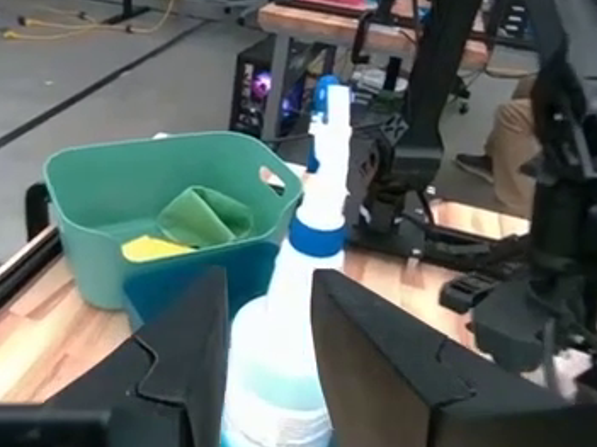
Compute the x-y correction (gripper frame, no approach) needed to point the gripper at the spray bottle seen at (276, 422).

Right 0.023 m and down 0.208 m.

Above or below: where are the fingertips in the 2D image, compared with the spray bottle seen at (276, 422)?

Above.

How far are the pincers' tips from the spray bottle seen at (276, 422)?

0.285 m.

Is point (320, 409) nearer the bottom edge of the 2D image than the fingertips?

Yes.

